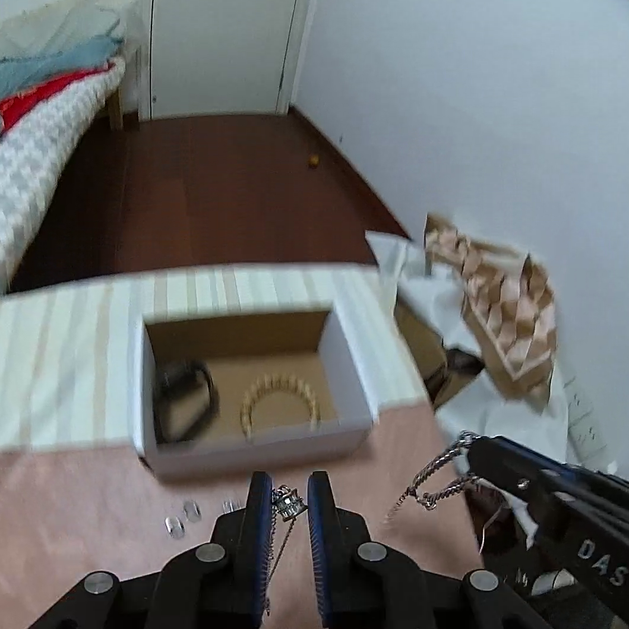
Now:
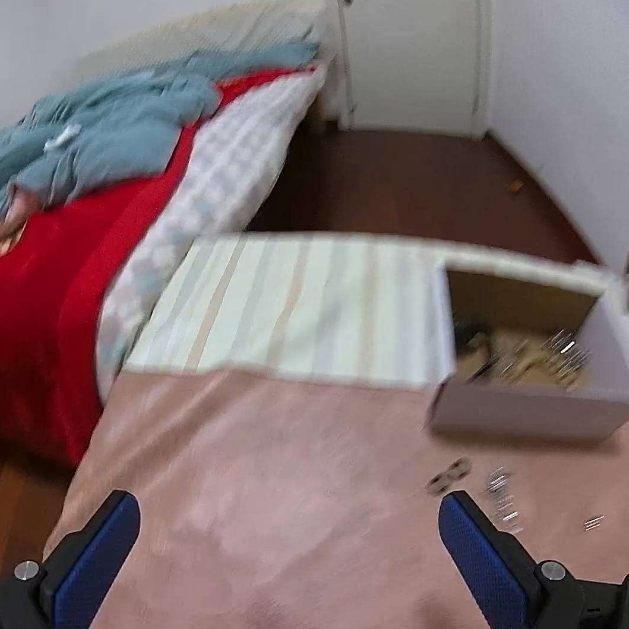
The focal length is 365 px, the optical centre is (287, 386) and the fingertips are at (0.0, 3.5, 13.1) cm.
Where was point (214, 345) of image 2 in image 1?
out of view
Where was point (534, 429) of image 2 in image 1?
[260, 463]
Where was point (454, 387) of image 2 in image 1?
[149, 457]
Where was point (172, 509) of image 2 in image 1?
out of view
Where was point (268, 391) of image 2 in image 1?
[27, 467]
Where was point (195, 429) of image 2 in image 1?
out of view
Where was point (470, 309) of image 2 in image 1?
[185, 350]
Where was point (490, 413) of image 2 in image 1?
[201, 463]
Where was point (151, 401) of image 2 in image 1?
out of view
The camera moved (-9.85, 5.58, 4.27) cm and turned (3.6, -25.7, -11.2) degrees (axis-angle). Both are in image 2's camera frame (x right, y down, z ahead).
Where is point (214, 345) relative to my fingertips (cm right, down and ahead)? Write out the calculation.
Same point in image 1: out of view, so can't triangulate
Depth ≈ 34.3 cm
Right of the camera = (x - centre x) · depth / focal length = (214 - 287) · 34.3 / 365 = -6.9 cm
Down from the camera = (y - centre y) · depth / focal length = (345 - 386) · 34.3 / 365 = -3.9 cm
From the fingertips = (right, down, depth) - fingertips = (-6.9, -3.9, 34.3) - (0.0, 3.5, 13.1) = (-6.9, -7.4, 21.2) cm
Between the fingers? no
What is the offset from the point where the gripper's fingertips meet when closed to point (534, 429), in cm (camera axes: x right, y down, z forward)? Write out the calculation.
Same point in image 1: (260, 463)
Lens distortion: too large to triangulate
Depth ≈ 23.8 cm
Right of the camera ≈ 19.4 cm
Down from the camera ≈ 3.4 cm
From the fingertips = (right, down, depth) - fingertips = (19.4, 3.4, 23.8) - (0.0, 3.5, 13.1) = (19.4, -0.1, 10.7) cm
Between the fingers? no
